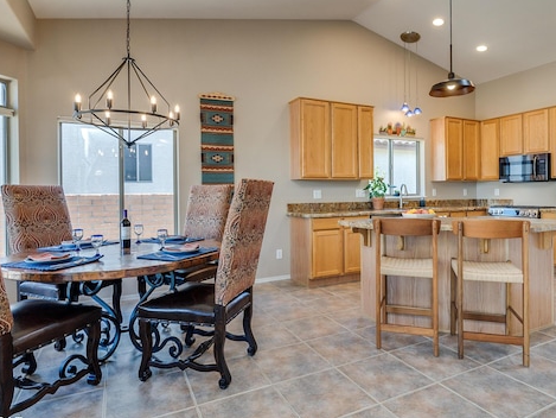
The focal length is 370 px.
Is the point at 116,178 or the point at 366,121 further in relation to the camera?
the point at 366,121

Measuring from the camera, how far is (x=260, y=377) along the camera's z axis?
2413 millimetres

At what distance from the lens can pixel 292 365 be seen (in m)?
2.56

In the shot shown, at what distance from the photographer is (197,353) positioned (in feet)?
7.78

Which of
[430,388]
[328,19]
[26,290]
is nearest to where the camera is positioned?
[430,388]

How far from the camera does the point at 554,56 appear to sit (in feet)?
16.7

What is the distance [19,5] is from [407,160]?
5.24 meters

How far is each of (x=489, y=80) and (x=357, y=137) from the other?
3.00m

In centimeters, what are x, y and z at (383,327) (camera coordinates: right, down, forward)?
(77, 85, 269)

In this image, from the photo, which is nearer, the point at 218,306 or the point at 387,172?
the point at 218,306

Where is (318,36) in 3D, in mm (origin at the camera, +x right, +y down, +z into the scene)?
(574, -2422, 5072)

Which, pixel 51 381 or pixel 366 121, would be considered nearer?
pixel 51 381

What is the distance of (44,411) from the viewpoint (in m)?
2.12

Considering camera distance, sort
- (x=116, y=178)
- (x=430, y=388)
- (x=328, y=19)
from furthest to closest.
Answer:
1. (x=328, y=19)
2. (x=116, y=178)
3. (x=430, y=388)

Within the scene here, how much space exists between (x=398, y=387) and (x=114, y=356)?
197 cm

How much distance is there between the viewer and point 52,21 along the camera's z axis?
3.95m

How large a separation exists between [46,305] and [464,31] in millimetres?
5653

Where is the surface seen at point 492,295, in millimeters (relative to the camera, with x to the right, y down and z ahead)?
(1674, 667, 2824)

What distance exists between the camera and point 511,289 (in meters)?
2.76

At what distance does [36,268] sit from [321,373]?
1758mm

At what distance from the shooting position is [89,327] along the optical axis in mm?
2289

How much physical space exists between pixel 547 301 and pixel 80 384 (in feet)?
11.5

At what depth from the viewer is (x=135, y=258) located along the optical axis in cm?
232
